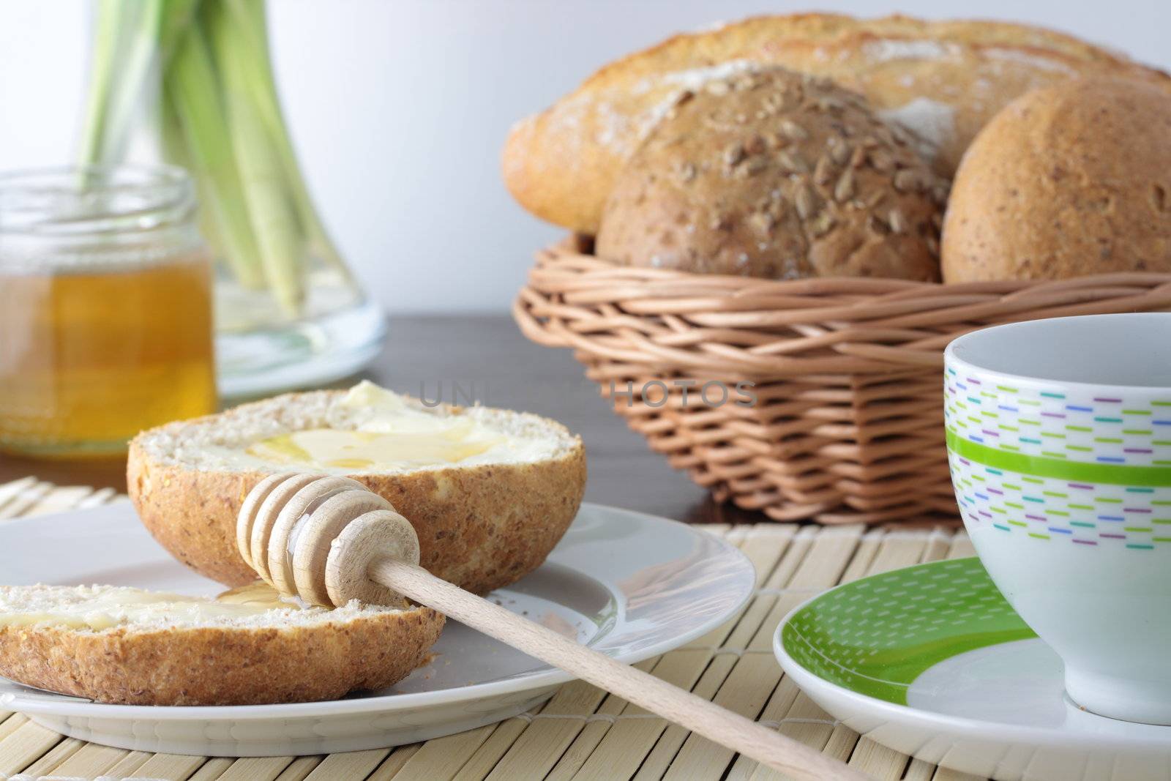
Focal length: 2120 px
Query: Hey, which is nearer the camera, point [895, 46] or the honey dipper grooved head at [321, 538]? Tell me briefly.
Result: Going with the honey dipper grooved head at [321, 538].
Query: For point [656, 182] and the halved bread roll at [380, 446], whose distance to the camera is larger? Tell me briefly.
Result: I'd go with point [656, 182].
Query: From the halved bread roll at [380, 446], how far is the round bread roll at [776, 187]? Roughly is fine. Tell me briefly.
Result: Around 0.15 meters.
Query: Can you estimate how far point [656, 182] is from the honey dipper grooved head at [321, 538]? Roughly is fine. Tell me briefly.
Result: Around 0.20 meters.
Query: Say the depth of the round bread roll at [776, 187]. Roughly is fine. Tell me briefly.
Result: Close to 0.57 meters.
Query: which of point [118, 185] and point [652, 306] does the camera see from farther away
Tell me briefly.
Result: It's point [118, 185].
